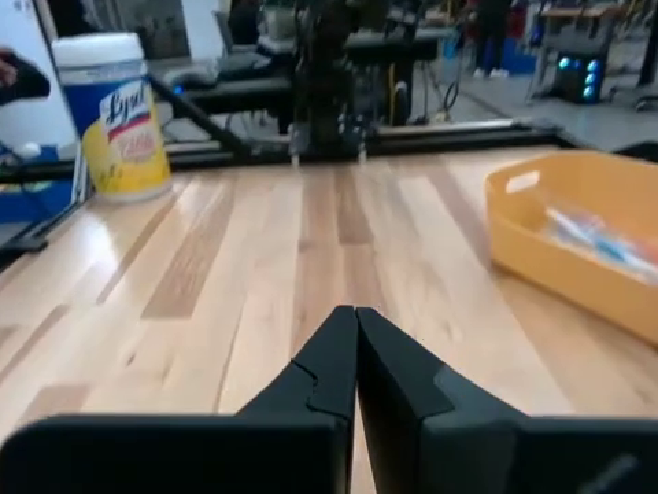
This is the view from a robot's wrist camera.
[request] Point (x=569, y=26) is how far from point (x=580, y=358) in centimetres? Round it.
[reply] About 533 cm apart.
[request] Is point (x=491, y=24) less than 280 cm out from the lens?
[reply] No
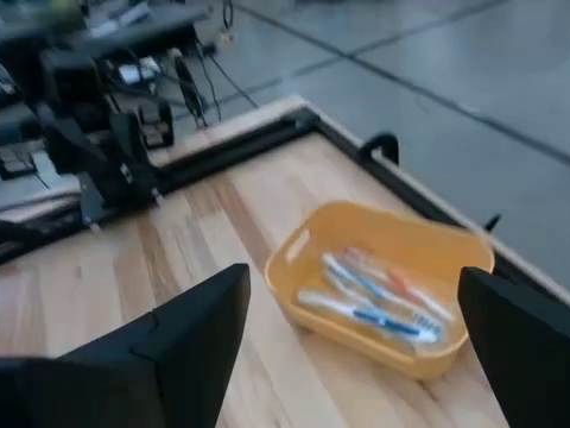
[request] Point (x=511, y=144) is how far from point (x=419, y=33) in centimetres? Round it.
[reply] About 191 cm apart.
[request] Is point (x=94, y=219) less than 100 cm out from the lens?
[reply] Yes
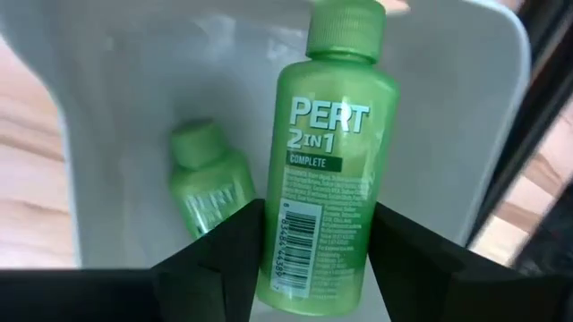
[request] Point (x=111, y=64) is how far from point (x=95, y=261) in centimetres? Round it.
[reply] About 10 cm apart.
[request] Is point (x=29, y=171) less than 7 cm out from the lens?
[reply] No
